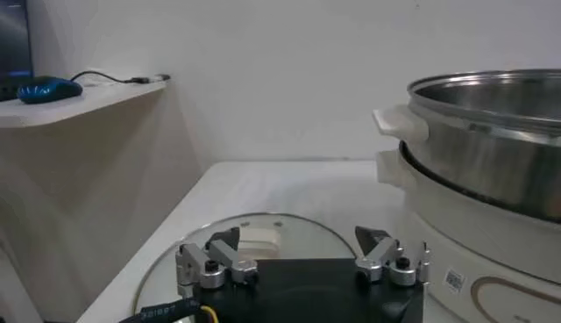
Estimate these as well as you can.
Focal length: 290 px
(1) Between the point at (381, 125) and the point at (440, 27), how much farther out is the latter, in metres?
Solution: 0.273 m
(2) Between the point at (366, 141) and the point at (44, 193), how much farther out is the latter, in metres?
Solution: 0.157 m
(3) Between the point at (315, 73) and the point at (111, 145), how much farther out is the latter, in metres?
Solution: 0.121 m
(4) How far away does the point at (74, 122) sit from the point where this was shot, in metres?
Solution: 0.734 m
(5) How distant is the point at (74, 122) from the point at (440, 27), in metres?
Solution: 0.882 m
